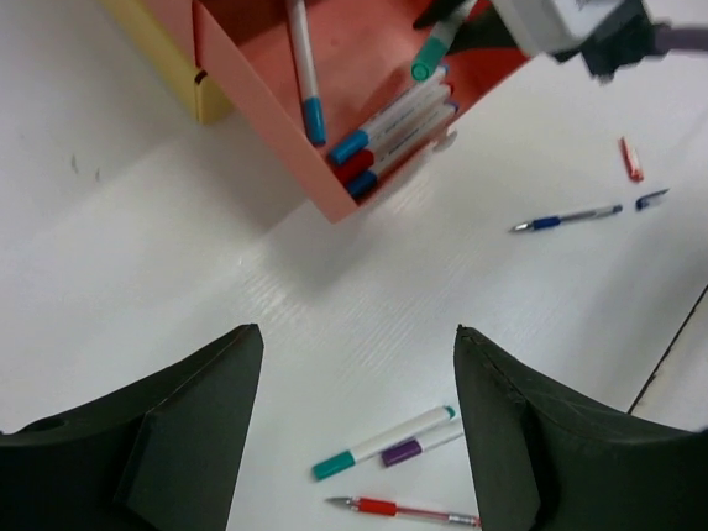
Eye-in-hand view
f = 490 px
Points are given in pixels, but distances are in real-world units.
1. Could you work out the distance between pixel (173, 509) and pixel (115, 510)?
Around 2.1 cm
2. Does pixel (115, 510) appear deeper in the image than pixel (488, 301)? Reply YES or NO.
NO
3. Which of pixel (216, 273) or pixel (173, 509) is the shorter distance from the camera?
Pixel (173, 509)
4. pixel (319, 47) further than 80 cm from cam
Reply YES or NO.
NO
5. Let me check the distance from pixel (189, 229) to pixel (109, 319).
Around 8.5 cm
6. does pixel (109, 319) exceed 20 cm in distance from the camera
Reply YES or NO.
YES
